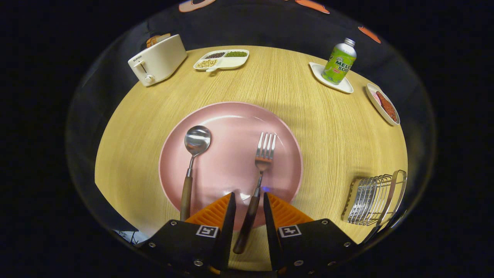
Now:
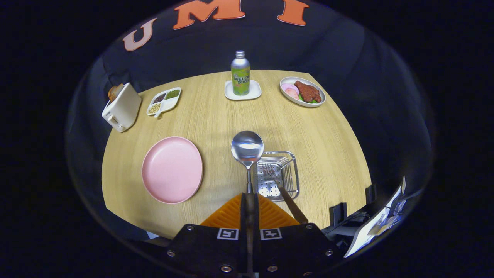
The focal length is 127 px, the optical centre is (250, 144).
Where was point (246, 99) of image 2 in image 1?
[339, 90]
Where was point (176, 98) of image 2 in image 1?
[242, 58]
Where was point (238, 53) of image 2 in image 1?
[348, 40]
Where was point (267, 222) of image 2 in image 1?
on the gripper
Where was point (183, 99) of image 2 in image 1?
[252, 62]
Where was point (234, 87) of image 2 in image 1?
[329, 71]
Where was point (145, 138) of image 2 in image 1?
[181, 98]
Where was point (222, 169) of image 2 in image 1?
[317, 180]
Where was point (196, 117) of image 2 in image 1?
[277, 87]
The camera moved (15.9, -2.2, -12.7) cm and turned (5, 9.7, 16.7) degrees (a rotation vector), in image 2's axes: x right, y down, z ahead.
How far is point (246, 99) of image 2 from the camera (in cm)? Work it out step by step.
In image 1: (339, 90)
Lens distortion: too large to triangulate
Estimated depth: about 42.9 cm
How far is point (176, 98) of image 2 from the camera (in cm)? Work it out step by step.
In image 1: (242, 58)
Lens distortion: too large to triangulate
Estimated depth: about 42.6 cm
